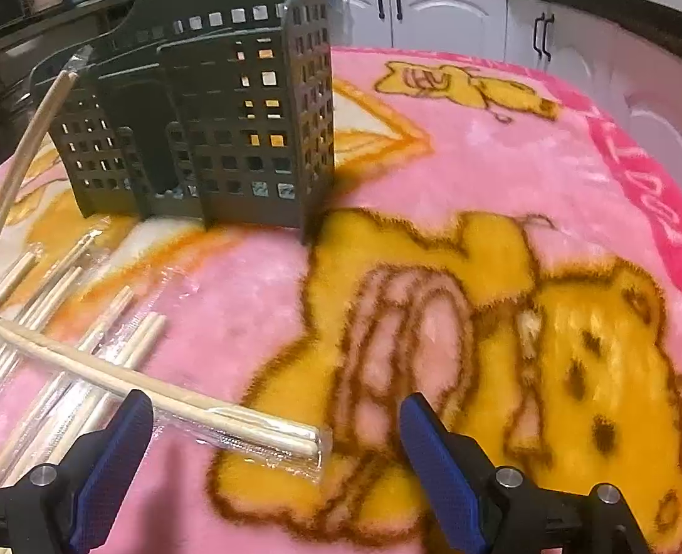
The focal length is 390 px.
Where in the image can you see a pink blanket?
[561, 200]

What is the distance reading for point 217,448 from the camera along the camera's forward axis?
0.396 feet

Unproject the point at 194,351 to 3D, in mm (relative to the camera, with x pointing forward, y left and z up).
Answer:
(150, 61, -31)

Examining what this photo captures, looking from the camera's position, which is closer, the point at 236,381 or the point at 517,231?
the point at 236,381

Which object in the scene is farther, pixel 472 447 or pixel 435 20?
pixel 435 20

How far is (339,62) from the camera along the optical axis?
466mm

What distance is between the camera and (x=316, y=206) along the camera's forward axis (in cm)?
20.9

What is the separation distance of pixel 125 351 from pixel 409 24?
4.554ft

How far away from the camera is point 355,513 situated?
10.6 cm

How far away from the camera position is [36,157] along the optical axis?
34.8 centimetres

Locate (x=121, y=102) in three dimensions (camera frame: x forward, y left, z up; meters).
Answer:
(0.166, 0.112, 0.096)

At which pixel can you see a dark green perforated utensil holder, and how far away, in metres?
(216, 137), 0.172 metres

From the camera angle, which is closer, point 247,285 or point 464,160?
point 247,285

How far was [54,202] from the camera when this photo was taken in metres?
0.252

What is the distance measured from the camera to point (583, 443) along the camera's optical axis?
0.385 ft

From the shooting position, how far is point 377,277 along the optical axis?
0.589ft

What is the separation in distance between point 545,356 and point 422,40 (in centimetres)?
134.9

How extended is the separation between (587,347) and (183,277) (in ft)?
0.649
